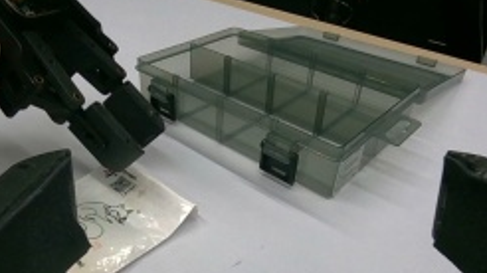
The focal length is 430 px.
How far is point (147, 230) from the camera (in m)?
0.249
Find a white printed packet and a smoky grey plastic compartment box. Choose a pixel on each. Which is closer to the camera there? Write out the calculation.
White printed packet: pixel (131, 210), depth ≈ 25.8 cm
Smoky grey plastic compartment box: pixel (299, 95), depth ≈ 34.0 cm
Depths: 25.8 < 34.0
Closer to the camera: white printed packet
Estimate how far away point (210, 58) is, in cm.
39.3
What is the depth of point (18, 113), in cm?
36.1
